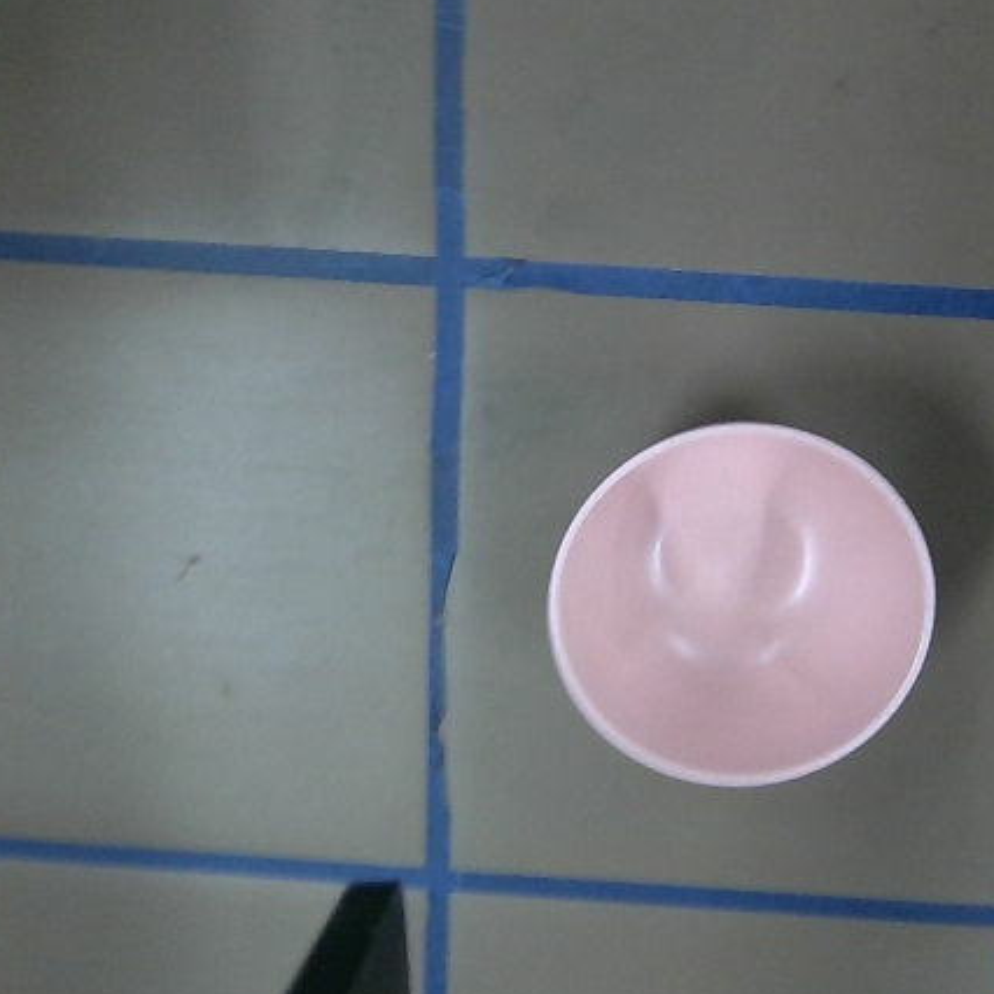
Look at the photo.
The fingertips would draw even with the small pink bowl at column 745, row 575 after a forward move of 232mm.
With the gripper as reference, the small pink bowl sits to the right.
The vertical component of the small pink bowl's offset from the gripper axis, in the wrist image, is 9mm up.
